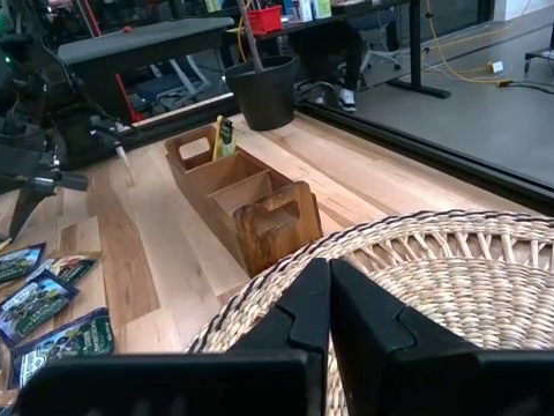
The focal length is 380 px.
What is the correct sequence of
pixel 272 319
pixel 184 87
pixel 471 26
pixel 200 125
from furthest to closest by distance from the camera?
pixel 471 26 → pixel 184 87 → pixel 200 125 → pixel 272 319

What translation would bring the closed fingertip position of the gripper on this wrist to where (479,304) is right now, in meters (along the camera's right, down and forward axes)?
(0.120, 0.047, 0.136)

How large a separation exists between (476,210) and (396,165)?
129 mm

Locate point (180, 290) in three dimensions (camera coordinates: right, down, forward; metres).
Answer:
(-0.084, 0.072, 0.333)

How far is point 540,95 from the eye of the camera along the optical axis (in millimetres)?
2558

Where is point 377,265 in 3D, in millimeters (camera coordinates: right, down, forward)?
(82, 46, 299)

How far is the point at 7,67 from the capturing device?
1.265 ft

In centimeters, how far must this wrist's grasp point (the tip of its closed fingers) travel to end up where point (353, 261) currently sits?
20.7

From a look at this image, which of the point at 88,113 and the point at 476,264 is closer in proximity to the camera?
the point at 476,264

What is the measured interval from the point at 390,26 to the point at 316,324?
414.3cm

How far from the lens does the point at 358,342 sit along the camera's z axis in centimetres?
7.2

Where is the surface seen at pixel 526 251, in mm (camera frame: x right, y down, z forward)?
(191, 33, 273)

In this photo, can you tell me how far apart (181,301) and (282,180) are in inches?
5.80

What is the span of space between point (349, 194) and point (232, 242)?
0.474 feet

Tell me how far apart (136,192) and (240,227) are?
10.77 inches

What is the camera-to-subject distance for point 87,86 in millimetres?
946

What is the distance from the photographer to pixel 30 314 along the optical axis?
343 mm

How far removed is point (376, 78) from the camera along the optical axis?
348.6 centimetres

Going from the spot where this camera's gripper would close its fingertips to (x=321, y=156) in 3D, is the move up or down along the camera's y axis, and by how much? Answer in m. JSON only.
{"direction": "up", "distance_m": 0.088}

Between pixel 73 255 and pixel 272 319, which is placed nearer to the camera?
pixel 272 319

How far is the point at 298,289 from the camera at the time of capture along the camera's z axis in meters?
0.08

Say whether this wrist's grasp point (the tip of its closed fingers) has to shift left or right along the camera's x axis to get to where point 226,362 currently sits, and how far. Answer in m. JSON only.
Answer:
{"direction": "left", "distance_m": 0.021}

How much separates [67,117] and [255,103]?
312mm

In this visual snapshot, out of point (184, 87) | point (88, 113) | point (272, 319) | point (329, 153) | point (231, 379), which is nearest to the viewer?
point (231, 379)

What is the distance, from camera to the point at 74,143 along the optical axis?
65.6 cm

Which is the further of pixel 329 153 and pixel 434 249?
pixel 329 153

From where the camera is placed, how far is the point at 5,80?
1.266 ft
